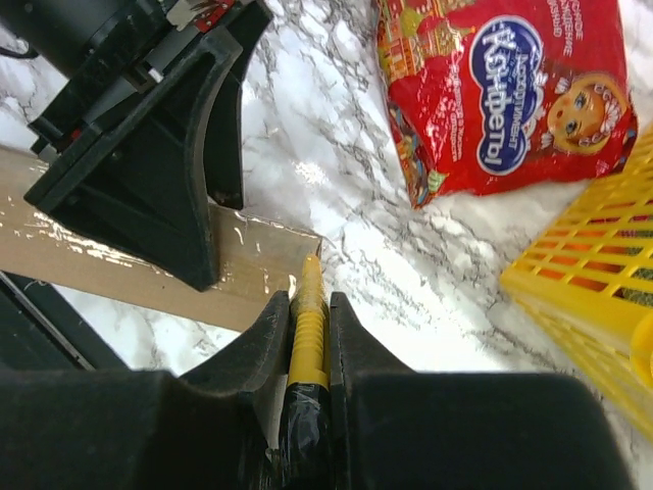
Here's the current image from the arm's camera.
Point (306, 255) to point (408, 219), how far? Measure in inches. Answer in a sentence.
The actual distance between point (306, 255) and point (408, 219) is close to 9.0 in.

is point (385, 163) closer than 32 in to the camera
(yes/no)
Yes

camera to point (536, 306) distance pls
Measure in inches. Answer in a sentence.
From where the picture was taken, point (536, 306) is about 12.8 in away.

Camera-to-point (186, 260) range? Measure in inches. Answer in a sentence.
The camera is separated from point (186, 260) by 7.4 in.

